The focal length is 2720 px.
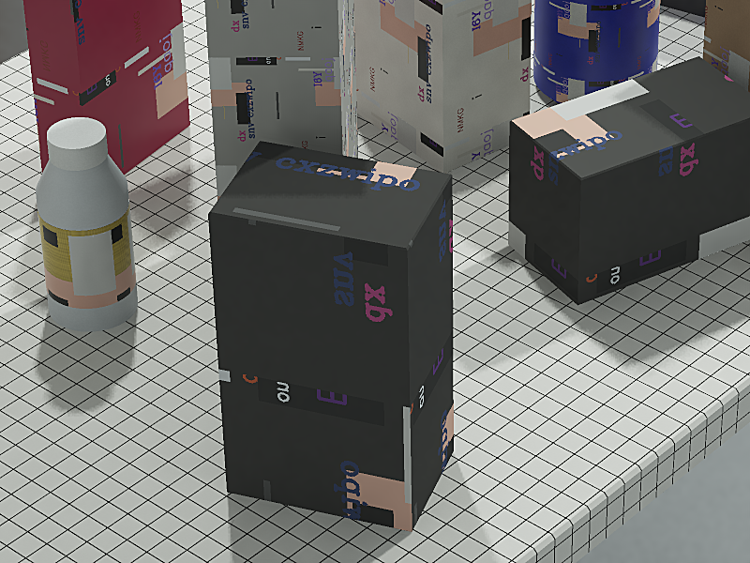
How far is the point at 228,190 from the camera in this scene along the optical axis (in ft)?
4.033

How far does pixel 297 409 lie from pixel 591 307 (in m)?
0.227

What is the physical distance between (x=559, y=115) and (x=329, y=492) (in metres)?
0.264

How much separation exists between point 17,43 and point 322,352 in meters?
2.096

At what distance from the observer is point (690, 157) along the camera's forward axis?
141.6cm

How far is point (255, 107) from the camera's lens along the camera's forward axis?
4.167 ft

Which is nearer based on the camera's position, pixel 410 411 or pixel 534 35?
pixel 410 411

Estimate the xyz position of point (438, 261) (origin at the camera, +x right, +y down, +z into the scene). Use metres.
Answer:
(0.029, -0.009, 1.240)

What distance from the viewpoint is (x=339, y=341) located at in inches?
48.46

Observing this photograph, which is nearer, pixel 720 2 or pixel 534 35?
pixel 720 2

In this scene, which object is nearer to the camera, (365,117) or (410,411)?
(410,411)

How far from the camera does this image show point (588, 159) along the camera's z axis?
4.581ft

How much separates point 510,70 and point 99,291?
27.9 centimetres

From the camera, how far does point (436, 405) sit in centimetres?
128.3

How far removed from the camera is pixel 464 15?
1483 millimetres

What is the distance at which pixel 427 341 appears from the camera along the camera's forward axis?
1.247m

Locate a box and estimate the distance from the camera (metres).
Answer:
(631, 179), 1.401 metres

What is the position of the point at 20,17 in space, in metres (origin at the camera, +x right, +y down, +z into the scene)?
(-0.434, -0.323, 3.321)
